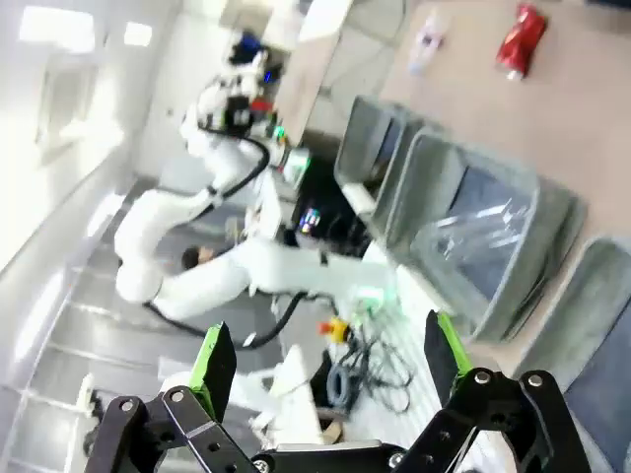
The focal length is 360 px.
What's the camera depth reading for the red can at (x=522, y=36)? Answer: about 437 mm
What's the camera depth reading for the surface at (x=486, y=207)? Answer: about 519 mm
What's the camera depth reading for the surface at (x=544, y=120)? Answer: about 434 mm
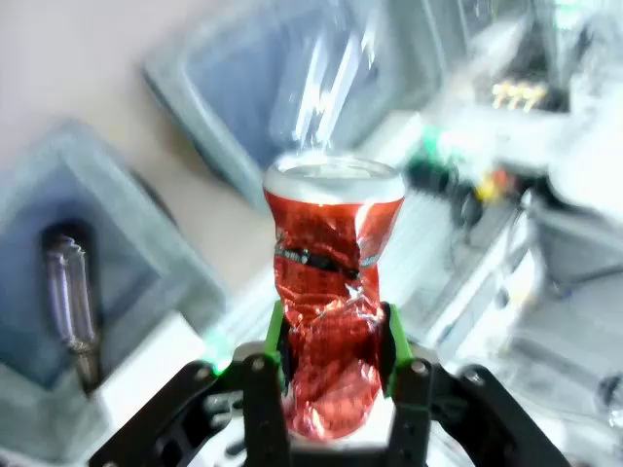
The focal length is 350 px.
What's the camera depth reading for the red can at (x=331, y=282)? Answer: about 123 mm
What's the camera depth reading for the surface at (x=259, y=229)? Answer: about 414 mm
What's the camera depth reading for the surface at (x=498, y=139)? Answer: about 647 mm
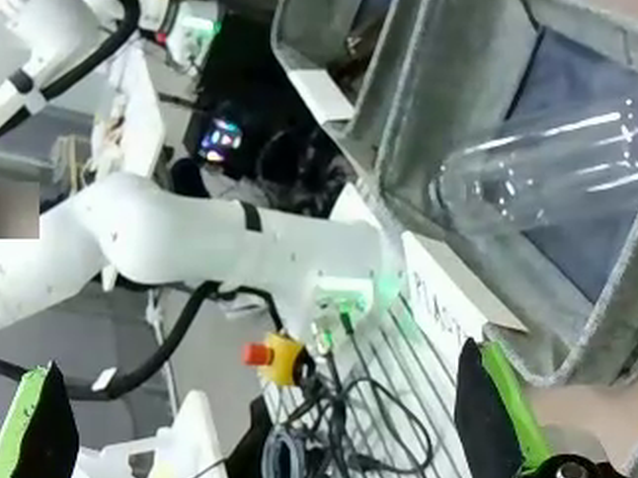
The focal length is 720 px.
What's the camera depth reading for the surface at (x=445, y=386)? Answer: about 850 mm
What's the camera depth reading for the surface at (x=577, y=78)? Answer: about 541 mm
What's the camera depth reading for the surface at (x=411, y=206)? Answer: about 633 mm
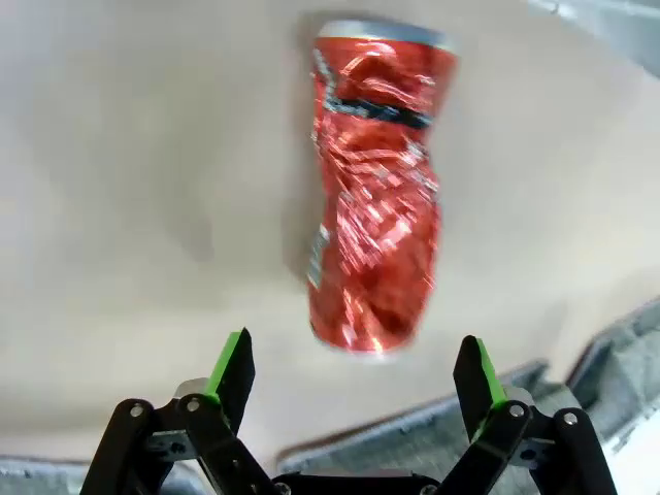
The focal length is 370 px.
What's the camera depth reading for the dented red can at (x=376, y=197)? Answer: about 122 mm
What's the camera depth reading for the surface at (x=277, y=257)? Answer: about 171 mm
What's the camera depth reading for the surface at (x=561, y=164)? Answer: about 201 mm
